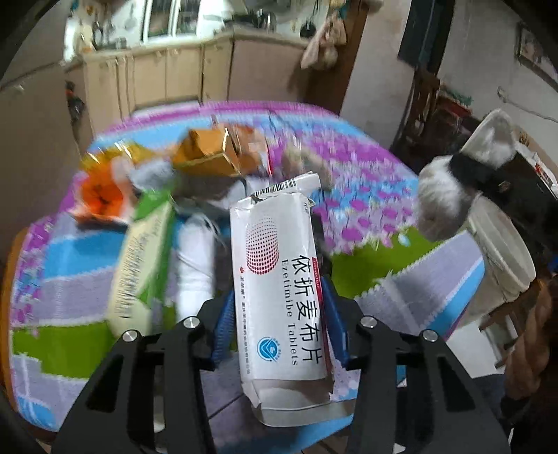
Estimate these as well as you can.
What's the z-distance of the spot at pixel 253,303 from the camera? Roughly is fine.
10 centimetres
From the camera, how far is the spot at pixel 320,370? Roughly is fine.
8 centimetres
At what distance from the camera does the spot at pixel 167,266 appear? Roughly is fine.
14 centimetres
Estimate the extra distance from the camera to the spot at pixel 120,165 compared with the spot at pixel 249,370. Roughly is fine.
6 centimetres
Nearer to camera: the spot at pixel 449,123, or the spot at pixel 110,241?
the spot at pixel 110,241
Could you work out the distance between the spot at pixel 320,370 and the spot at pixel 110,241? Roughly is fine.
20 centimetres
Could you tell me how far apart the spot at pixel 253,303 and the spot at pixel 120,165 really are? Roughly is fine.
18 centimetres
